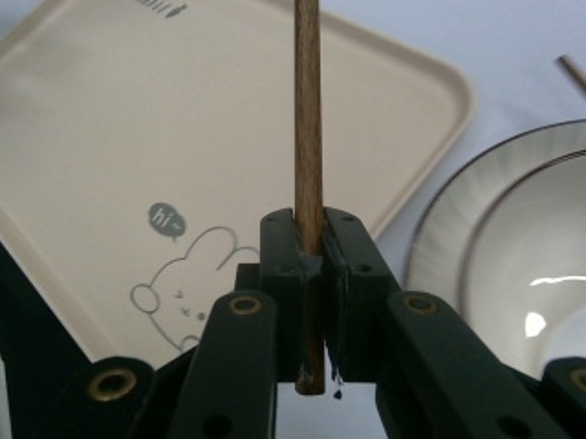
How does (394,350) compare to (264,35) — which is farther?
(264,35)

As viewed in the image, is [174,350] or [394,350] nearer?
[394,350]

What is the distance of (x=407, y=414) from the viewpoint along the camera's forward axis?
0.066m

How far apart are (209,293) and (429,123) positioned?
16.7 cm

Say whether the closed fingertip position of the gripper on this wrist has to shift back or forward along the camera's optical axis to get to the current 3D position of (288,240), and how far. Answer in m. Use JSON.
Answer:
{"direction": "back", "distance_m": 0.020}

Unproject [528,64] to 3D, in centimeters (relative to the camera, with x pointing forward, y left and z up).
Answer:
(25.0, -14.4, 9.5)

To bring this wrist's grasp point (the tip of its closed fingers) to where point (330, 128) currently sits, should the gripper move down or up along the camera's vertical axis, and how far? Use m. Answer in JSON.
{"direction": "up", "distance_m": 0.065}

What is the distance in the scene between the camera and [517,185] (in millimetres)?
148

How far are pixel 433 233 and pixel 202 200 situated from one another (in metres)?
0.143

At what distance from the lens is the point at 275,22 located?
0.987 ft

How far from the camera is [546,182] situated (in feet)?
0.491

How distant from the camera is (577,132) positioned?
0.194 metres

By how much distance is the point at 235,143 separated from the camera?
10.58 inches

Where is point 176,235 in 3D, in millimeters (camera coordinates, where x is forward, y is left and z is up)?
(251, 74, -10)

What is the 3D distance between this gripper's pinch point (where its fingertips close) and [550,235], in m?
0.114

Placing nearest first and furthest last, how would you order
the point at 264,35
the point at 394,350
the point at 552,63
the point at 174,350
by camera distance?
1. the point at 394,350
2. the point at 174,350
3. the point at 552,63
4. the point at 264,35

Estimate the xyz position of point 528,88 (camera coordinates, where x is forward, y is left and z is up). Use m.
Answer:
(0.244, -0.141, 0.079)

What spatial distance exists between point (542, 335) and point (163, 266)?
7.89 inches

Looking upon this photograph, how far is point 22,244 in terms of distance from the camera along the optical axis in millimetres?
269

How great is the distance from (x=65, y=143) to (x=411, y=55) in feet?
0.853

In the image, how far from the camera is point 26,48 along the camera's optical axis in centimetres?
35.2

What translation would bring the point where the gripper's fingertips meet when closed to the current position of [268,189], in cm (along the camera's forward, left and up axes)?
(13.9, 1.9, 2.5)

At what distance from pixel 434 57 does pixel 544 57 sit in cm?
6.6

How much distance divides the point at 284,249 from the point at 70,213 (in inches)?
9.54

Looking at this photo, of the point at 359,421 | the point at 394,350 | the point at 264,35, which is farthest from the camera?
the point at 264,35

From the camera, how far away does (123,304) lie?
240mm

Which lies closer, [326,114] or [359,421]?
[359,421]
